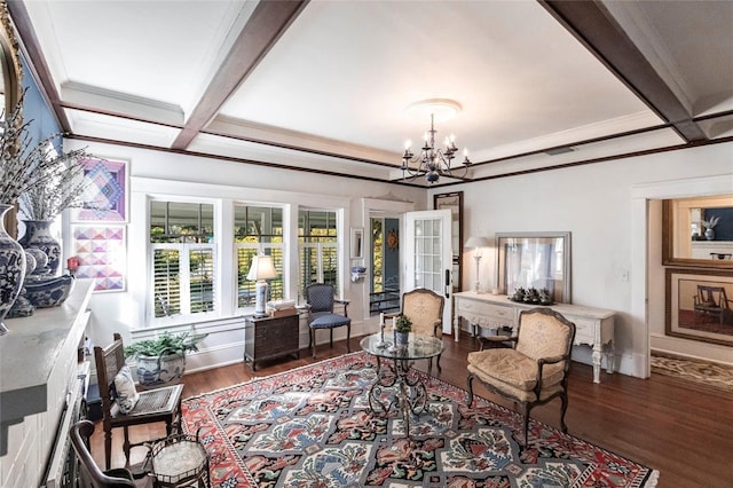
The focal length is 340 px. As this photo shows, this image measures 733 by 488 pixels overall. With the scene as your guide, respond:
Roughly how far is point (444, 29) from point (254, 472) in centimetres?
303

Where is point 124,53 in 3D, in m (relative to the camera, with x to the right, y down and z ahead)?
(-1.57, -1.23, 2.20)

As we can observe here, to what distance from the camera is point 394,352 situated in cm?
296

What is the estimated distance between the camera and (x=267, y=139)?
3711 mm

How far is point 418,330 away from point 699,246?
4.03 metres

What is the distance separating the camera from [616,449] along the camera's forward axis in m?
2.54

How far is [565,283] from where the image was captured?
4523 mm

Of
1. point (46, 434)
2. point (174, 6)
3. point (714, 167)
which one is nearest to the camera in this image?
point (46, 434)

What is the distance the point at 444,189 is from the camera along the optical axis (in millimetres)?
6176

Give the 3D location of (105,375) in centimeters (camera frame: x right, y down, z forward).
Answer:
(-164, 83, 214)

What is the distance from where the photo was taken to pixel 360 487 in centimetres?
216

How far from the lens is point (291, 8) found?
58.6 inches

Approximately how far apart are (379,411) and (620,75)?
10.1 ft

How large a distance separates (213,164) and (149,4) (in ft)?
8.33

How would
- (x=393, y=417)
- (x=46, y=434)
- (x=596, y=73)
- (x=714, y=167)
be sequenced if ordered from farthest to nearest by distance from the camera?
(x=714, y=167) → (x=393, y=417) → (x=596, y=73) → (x=46, y=434)

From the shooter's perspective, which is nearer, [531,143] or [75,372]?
[75,372]

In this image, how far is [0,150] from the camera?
1008mm

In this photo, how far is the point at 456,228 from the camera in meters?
5.88

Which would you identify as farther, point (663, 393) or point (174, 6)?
point (663, 393)

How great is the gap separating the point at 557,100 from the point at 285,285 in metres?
3.81

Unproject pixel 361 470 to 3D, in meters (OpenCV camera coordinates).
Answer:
(-0.03, 1.54, 2.31)

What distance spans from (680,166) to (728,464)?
9.40 feet

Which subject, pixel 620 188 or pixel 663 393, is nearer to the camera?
pixel 663 393
